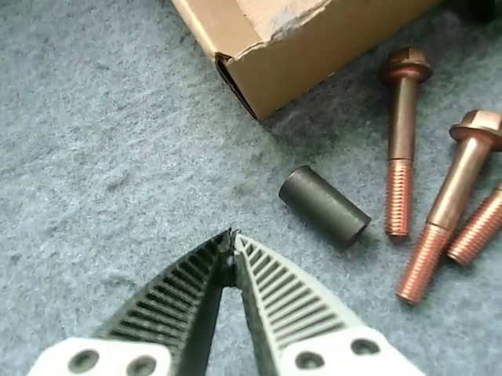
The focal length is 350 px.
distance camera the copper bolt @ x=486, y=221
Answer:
12.4 centimeters
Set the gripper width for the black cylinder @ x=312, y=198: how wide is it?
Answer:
1.7 centimeters
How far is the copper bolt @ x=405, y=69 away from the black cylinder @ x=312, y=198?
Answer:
6.4 centimeters
